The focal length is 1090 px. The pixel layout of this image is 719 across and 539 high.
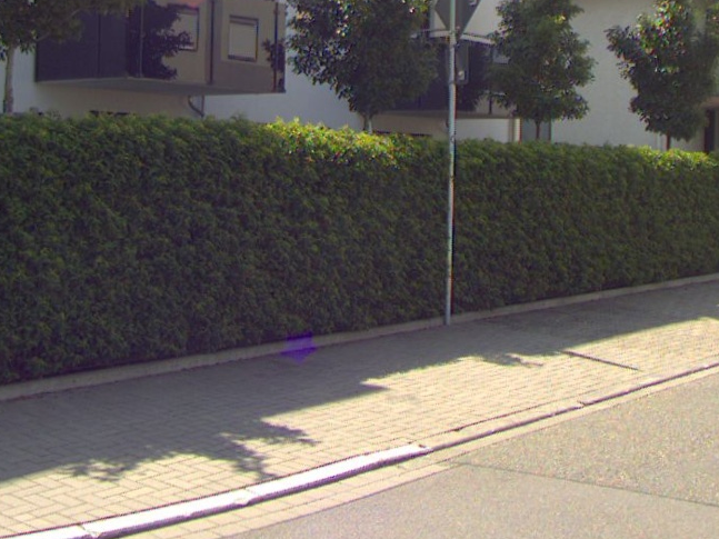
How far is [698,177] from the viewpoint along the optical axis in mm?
17571

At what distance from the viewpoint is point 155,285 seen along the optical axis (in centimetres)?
863

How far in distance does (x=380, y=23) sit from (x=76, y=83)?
171 inches

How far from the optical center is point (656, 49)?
18.7 m

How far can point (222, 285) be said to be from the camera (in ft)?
30.3

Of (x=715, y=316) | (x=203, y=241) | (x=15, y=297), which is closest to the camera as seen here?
(x=15, y=297)

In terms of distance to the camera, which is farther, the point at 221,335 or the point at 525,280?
the point at 525,280

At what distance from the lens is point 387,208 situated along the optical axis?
36.4ft

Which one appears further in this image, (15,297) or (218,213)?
(218,213)

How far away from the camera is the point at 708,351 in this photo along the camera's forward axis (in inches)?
416

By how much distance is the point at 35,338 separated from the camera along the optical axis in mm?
7809

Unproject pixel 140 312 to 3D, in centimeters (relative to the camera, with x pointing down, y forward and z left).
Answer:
(33, 849, 172)

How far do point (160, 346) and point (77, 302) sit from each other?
46.8 inches

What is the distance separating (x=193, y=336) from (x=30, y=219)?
76.9 inches

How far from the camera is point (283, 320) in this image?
9823mm

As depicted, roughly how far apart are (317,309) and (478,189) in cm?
314

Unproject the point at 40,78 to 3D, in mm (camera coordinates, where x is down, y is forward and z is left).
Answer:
(-2331, 13498, 4073)

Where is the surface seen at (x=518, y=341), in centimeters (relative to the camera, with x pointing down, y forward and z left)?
(63, 1045, -144)

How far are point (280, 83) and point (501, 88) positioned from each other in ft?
12.2

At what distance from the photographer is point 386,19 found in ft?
39.1

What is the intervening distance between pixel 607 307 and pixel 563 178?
175cm

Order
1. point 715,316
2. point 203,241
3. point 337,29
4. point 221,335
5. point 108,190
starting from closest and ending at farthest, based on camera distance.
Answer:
point 108,190, point 203,241, point 221,335, point 337,29, point 715,316

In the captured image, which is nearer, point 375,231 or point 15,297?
point 15,297
